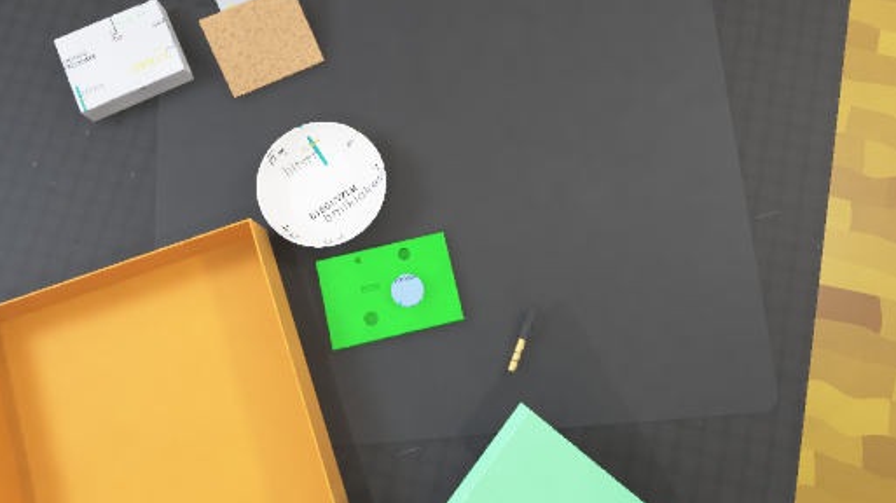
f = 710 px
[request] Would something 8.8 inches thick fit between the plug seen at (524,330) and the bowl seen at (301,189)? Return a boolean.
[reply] false
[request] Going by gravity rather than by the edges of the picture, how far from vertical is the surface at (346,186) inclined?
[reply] around 90 deg
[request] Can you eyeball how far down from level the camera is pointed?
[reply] around 80 deg
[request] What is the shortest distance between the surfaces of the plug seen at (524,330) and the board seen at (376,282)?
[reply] around 1.9 inches
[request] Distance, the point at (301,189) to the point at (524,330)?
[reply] around 9.4 inches
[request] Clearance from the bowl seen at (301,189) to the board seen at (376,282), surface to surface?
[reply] around 0.7 inches
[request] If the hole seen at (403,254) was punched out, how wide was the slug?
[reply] around 0.4 inches
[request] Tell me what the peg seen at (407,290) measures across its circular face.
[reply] around 1.1 inches
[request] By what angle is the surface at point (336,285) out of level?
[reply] around 0 deg
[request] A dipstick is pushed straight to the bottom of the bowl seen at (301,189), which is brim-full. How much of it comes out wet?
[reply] around 0.9 inches
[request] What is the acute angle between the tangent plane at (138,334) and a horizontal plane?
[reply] around 0 deg
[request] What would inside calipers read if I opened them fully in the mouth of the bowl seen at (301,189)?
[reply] around 4.4 inches
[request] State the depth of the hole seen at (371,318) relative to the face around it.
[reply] around 0.3 inches
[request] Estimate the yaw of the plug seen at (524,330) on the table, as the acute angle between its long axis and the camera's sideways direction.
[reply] around 68 deg
